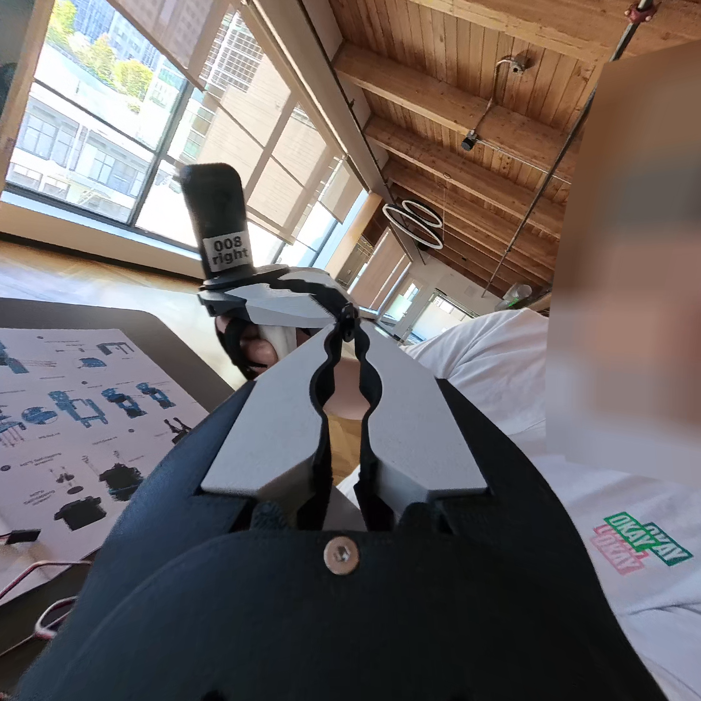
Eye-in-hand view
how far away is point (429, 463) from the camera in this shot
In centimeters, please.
6.9 centimeters
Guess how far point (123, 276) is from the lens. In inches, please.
116.0 inches
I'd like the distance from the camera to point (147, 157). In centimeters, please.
297.3 centimeters
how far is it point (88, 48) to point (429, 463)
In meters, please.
3.762 meters
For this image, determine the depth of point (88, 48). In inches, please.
88.1 inches
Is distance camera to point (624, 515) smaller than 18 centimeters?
no
